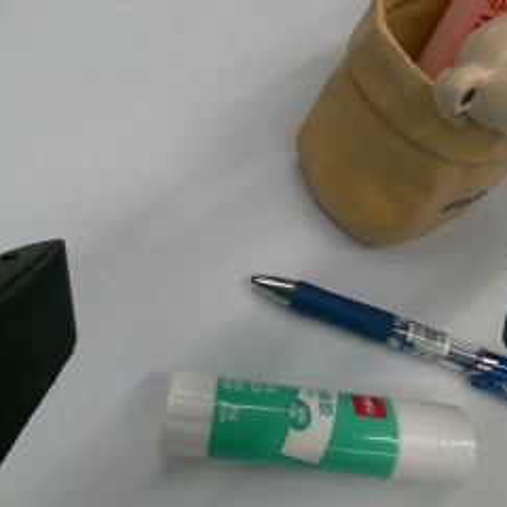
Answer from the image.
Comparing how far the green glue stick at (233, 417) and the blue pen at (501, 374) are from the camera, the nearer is the green glue stick.
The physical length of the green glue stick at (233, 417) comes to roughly 9.5 centimetres.
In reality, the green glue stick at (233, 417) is 2.3 centimetres wide.
